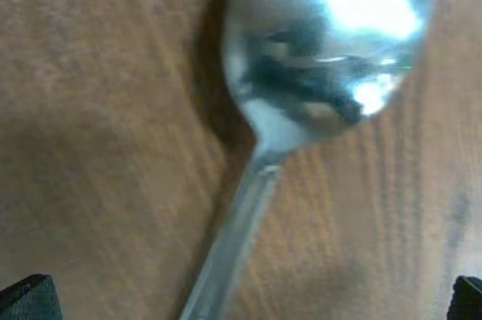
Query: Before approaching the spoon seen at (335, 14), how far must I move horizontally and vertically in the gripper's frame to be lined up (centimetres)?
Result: Move 1.8 centimetres to the right and 6.0 centimetres up.
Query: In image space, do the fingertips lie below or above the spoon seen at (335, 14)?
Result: The fingertips appear below the spoon seen at (335, 14) in the photo.
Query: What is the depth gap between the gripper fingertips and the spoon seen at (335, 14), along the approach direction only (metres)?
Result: Looks like 0.019 metres.
